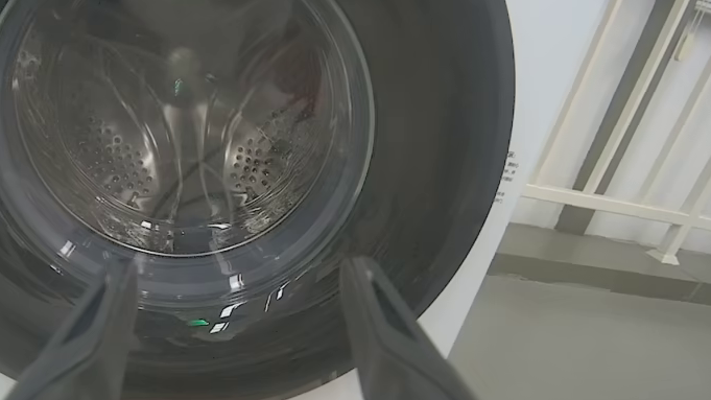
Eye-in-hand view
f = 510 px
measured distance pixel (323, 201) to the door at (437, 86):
13.7 centimetres
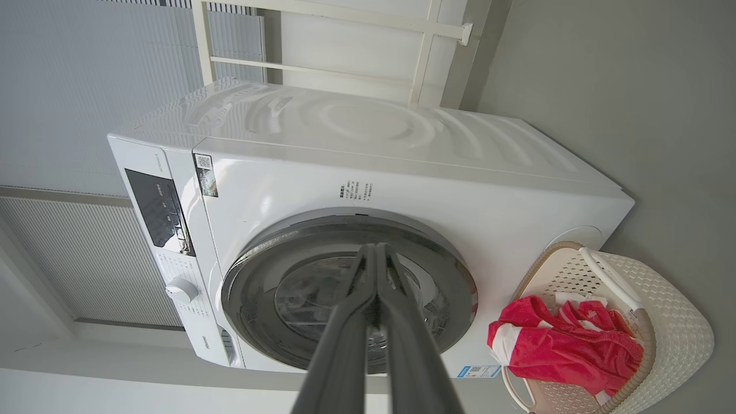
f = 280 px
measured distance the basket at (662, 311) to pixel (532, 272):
21.2 centimetres
